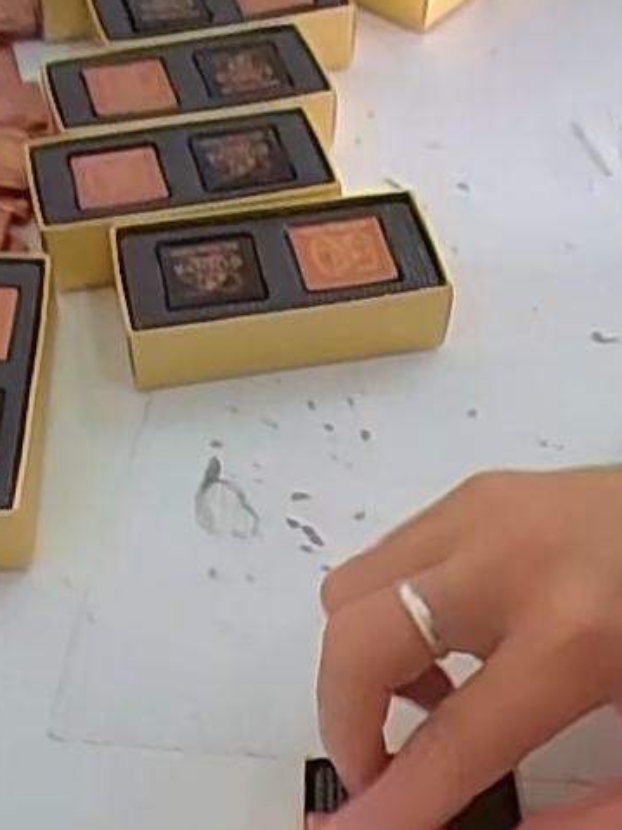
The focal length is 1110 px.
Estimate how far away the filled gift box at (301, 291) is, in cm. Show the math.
Endpoints: (121, 310), (445, 263)
Real size ≈ 11.9 cm
Apparent size = √((445 − 121)² + (310 − 263)²) = 327 px
Distance from the camera = focal length × real size / apparent size = 1110 × 11.9 / 327 = 40.4 cm
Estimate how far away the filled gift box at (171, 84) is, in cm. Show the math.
Endpoints: (43, 71), (333, 88)
Real size ≈ 12.2 cm
Apparent size = √((333 − 43)² + (88 − 71)²) = 290 px
Distance from the camera = focal length × real size / apparent size = 1110 × 12.2 / 290 = 46.7 cm
